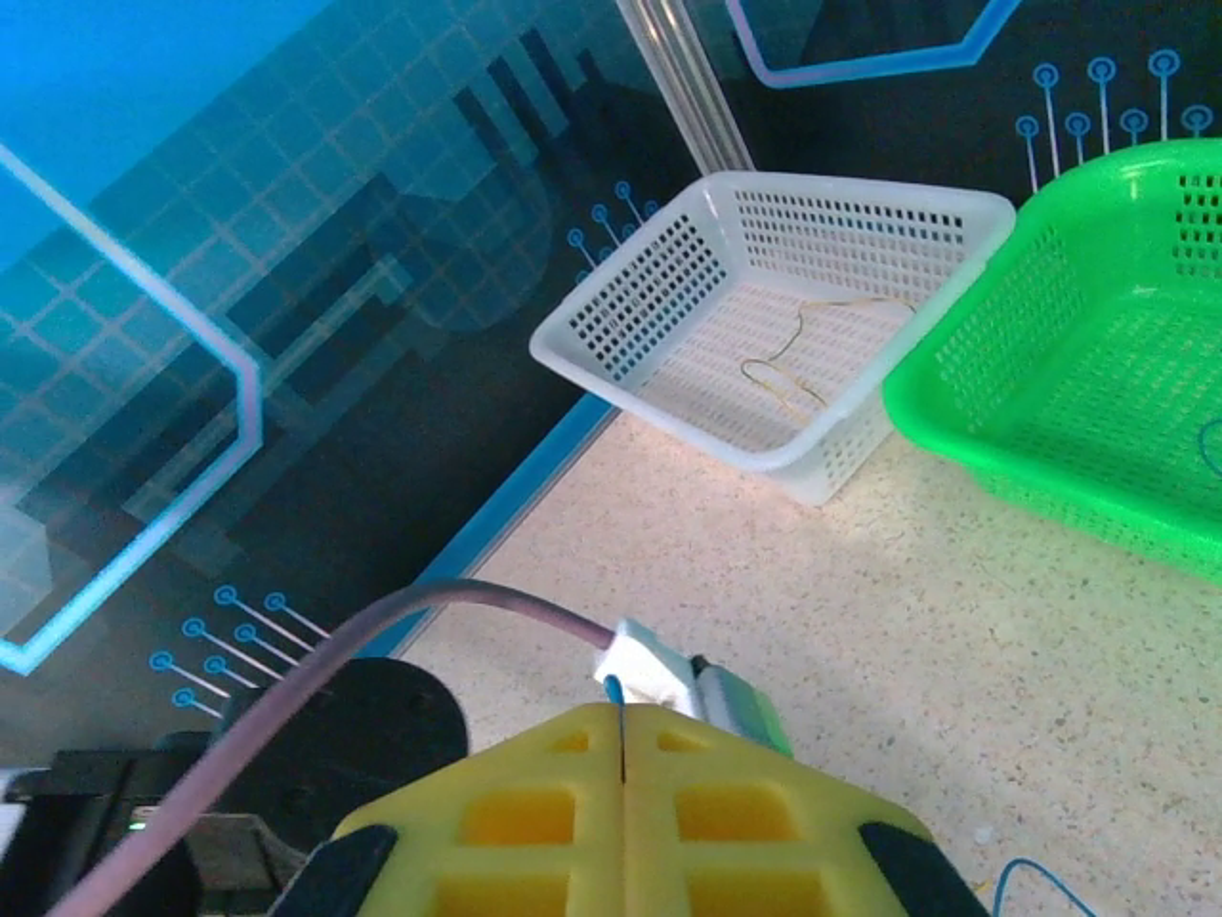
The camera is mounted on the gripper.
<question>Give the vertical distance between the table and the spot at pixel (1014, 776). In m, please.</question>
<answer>0.00 metres.</answer>
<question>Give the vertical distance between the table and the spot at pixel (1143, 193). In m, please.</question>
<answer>0.08 metres.</answer>
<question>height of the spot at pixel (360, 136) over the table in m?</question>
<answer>0.32 metres.</answer>
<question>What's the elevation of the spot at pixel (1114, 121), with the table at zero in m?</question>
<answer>0.08 metres.</answer>
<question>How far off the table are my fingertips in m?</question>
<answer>0.35 metres.</answer>
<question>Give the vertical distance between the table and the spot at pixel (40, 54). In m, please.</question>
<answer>0.48 metres.</answer>
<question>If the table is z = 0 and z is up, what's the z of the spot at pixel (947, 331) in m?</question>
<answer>0.09 metres.</answer>
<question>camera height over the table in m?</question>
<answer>0.43 metres.</answer>
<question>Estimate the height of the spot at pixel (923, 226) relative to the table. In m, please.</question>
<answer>0.08 metres.</answer>
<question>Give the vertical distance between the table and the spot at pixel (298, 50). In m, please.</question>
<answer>0.39 metres.</answer>
